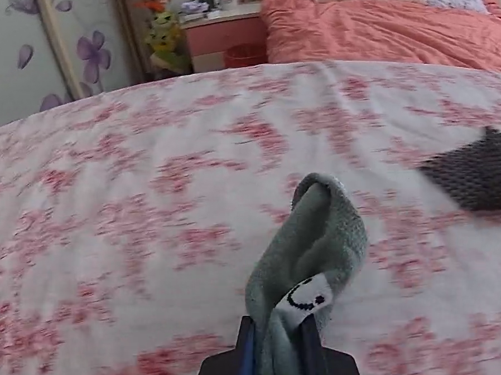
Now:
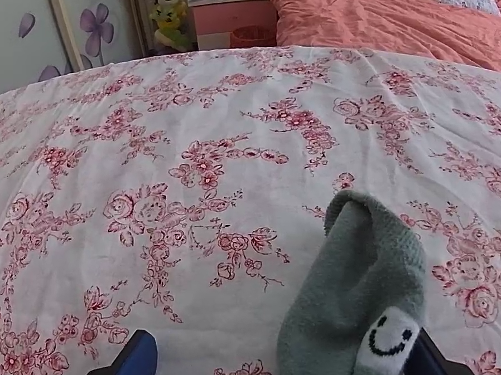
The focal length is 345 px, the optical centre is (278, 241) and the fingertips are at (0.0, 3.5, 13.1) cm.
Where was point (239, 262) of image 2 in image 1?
[199, 251]
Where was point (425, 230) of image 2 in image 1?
[364, 214]
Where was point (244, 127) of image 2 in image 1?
[211, 142]
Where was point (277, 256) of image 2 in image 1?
[230, 244]
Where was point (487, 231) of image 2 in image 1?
[425, 212]
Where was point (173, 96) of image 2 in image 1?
[154, 119]
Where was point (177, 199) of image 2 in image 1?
[153, 205]
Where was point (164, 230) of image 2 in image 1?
[141, 230]
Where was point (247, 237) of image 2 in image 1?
[207, 231]
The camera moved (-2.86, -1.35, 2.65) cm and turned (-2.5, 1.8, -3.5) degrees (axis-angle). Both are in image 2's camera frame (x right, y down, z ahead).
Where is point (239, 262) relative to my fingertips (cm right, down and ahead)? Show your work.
In image 1: (199, 251)
Lens distortion: small
With the camera's turn undone = (199, 251) rotated by (2.5, -1.8, 3.5) degrees = (188, 231)
Shift in x = 188 − 239 = -51 px
Pixels from centre = 188 − 278 = -90 px
Depth = (focal length × move right − pixels from centre × move ahead) / shift = (345 × (-2.86) − (-90) × 2.65) / (-51) = (-986.7 − (-238.5)) / (-51) = -748.2 / (-51) = 14.7 cm
Right of the camera = (x − centre x) × depth / focal length = (239 − 278) × 14.7 / 345 = -1.7 cm
Down from the camera = (y − centre y) × depth / focal length = (262 − 241) × 14.7 / 345 = 0.9 cm
Offset = (right, down, depth) − fingertips = (-1.7, 0.9, 14.7) − (0.0, 3.5, 13.1) = (-1.7, -2.6, 1.6) cm
Would the fingertips close on that exact spot? no
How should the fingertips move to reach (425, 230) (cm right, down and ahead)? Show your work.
In image 1: (364, 214)
Lens distortion: too large to triangulate
Depth ≈ 14.8 cm
Right of the camera ≈ 6.7 cm
Down from the camera ≈ -0.5 cm
Offset = (right, down, depth) − fingertips = (6.7, -0.5, 14.8) − (0.0, 3.5, 13.1) = (6.7, -4.0, 1.7) cm
Would the fingertips close on that exact spot? no
